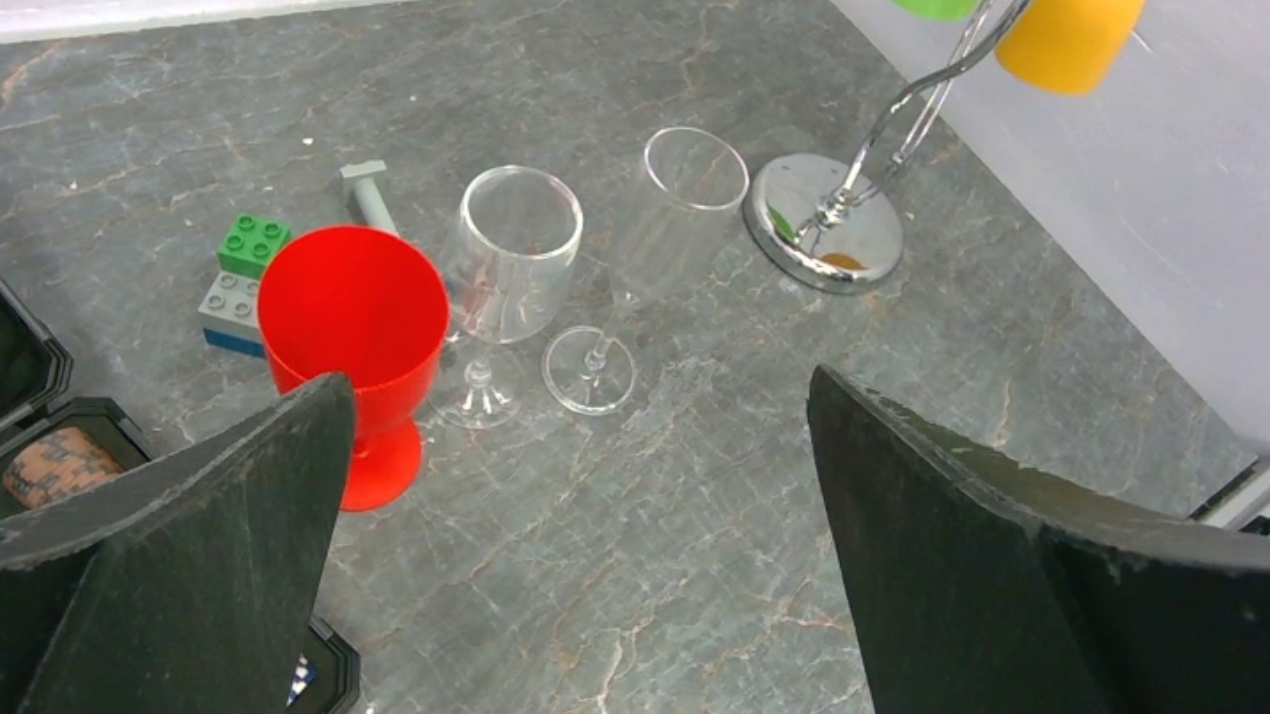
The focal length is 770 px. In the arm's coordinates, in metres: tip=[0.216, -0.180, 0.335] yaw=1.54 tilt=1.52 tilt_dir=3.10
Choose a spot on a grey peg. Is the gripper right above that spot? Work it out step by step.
Grey peg: at (356, 174)
Spot straight below the gripper: (444, 681)
Error right in the picture ≈ -0.100 m
Error up in the picture ≈ 0.315 m
Picture right, in the arm's axes = (cos(yaw), sin(yaw)) = (cos(1.54), sin(1.54)) = (0.031, 1.000)
Picture up, in the arm's axes = (-sin(yaw), cos(yaw)) = (-1.000, 0.031)
Move = error right × picture right + error up × picture up = -0.100 × (0.031, 1.000) + 0.315 × (-1.000, 0.031) = (-0.318, -0.090) m
New position = tip + move = (0.216, -0.180) + (-0.318, -0.090) = (-0.102, -0.270) m
Length of the move = √((-0.318)² + (-0.090)²) = 0.330 m
Lined up (within 0.02 m)? 0.330 ≥ 0.02, so no
